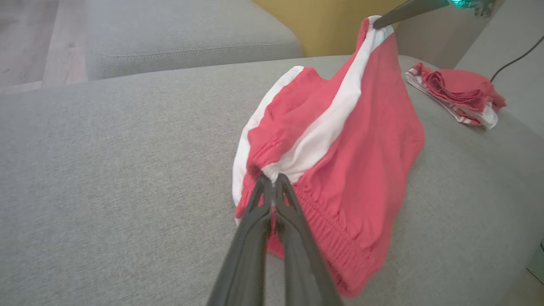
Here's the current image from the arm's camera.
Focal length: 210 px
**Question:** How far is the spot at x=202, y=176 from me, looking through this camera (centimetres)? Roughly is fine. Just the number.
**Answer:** 20

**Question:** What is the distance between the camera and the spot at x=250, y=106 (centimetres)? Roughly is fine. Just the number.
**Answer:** 28

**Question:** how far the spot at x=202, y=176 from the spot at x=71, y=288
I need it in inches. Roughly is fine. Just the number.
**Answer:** 5

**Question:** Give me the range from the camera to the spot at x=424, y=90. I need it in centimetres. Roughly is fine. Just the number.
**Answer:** 40

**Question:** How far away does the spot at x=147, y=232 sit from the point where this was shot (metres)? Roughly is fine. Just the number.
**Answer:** 0.16

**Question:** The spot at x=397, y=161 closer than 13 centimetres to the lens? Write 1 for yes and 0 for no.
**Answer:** 0

